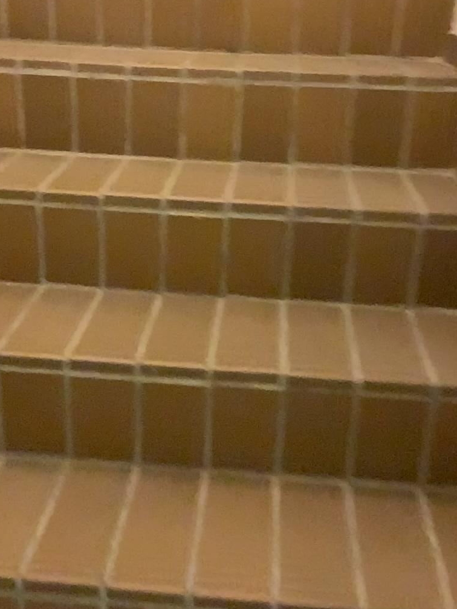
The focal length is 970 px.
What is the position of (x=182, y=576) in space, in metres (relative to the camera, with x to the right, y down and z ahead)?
(-0.06, 0.34, 1.24)

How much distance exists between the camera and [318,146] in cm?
183

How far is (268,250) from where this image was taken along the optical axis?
161cm

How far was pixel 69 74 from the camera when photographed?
183 centimetres

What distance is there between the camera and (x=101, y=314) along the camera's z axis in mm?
1575

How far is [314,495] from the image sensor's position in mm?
1448

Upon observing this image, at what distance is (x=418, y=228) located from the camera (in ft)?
5.14

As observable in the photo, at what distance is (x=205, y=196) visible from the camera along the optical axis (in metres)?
1.66

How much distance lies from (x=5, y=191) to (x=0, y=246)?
93 mm

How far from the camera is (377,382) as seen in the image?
4.57 feet

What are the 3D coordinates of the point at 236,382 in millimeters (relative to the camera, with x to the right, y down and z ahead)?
(12, 111, 1396)

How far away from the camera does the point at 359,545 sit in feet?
4.40

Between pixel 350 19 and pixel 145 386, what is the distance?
1030mm

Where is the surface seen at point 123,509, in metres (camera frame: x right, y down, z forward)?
(-0.15, 0.29, 1.38)
